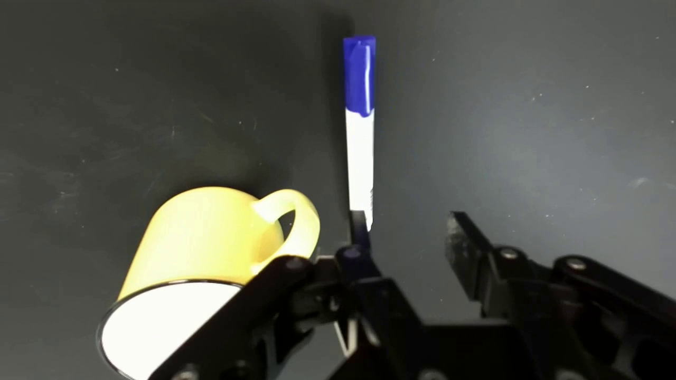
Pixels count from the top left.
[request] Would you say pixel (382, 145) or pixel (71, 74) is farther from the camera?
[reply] pixel (382, 145)
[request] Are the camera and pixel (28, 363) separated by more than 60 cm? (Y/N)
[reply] N
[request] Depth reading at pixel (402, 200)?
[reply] 27.3 cm
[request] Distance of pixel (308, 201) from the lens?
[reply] 21.6 cm
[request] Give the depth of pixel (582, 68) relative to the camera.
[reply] 23.6 cm
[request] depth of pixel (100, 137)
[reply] 21.7 cm
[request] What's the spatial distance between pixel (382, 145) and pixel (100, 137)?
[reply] 16.3 cm
